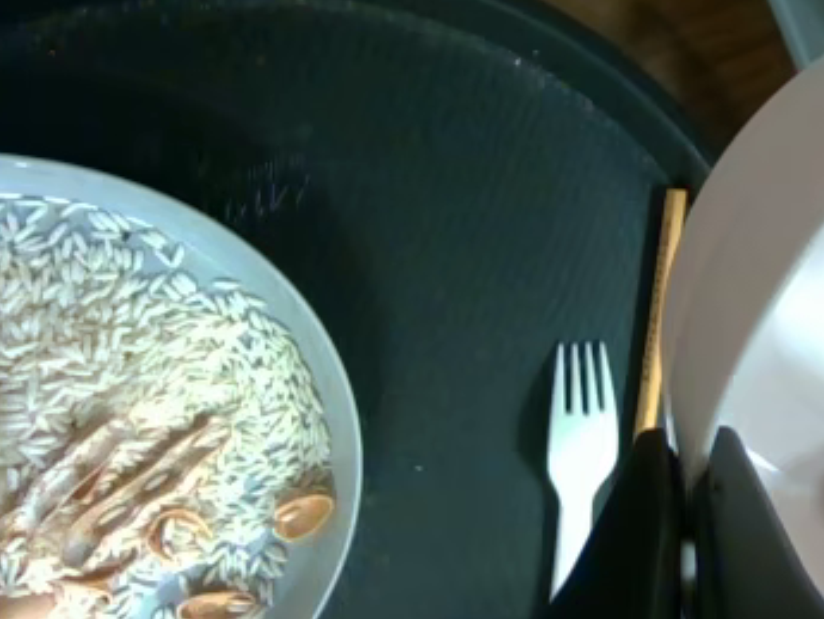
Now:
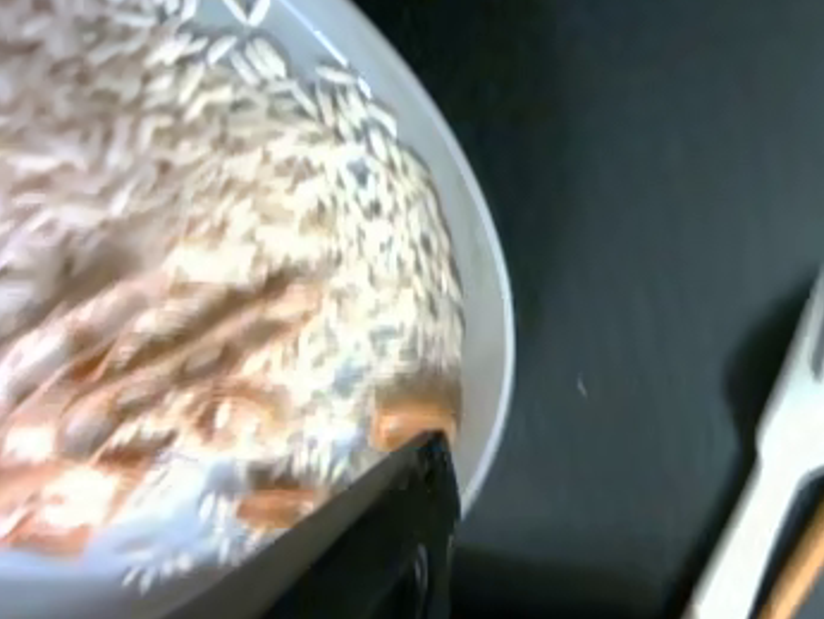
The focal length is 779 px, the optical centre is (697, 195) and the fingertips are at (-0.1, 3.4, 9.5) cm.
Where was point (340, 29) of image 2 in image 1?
[230, 257]
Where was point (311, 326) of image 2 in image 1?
[226, 449]
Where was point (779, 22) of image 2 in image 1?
[482, 205]
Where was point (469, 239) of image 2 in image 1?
[322, 371]
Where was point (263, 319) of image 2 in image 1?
[194, 447]
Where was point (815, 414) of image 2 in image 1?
[579, 442]
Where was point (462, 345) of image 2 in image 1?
[328, 444]
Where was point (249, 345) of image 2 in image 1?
[186, 467]
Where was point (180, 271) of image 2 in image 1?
[140, 419]
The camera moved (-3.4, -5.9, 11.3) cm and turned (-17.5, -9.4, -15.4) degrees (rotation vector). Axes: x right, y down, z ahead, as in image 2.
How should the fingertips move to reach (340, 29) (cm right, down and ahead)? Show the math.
Match in image 1: (230, 257)
Lens distortion: small
Without the rotation = (230, 257) rotated by (17.5, 9.4, 15.4) degrees = (404, -84)
Disparity in y = -84 - 29 = -113 px
Pixels from centre = -84 - 195 = -279 px
Depth = (focal length × move down - pixels from centre × move ahead) / disparity = (779 × (-5.9) - (-279) × 11.3) / (-113) = (-4596.1 - (-3152.7)) / (-113) = -1443.4 / (-113) = 12.8 cm
Right of the camera = (x - centre x) × depth / focal length = (340 - 697) × 12.8 / 779 = -5.9 cm
Down from the camera = (y - centre y) × depth / focal length = (29 - 195) × 12.8 / 779 = -2.7 cm
From the fingertips = (right, down, depth) - fingertips = (-5.9, -2.7, 12.8) - (-0.1, 3.4, 9.5) = (-5.8, -6.1, 3.3) cm
Between the fingers? no
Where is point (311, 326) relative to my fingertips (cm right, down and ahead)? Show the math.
Match in image 1: (226, 449)
Lens distortion: small
Without the rotation = (226, 449) rotated by (17.5, 9.4, 15.4) degrees = (381, 93)
Disparity in y = 93 - 326 = -233 px
Pixels from centre = 93 - 195 = -102 px
Depth = (focal length × move down - pixels from centre × move ahead) / disparity = (779 × (-5.9) - (-102) × 11.3) / (-233) = (-4596.1 - (-1152.6)) / (-233) = -3443.5 / (-233) = 14.8 cm
Right of the camera = (x - centre x) × depth / focal length = (311 - 697) × 14.8 / 779 = -7.3 cm
Down from the camera = (y - centre y) × depth / focal length = (326 - 195) × 14.8 / 779 = 2.5 cm
From the fingertips = (right, down, depth) - fingertips = (-7.3, 2.5, 14.8) - (-0.1, 3.4, 9.5) = (-7.2, -0.9, 5.3) cm
Between the fingers? no
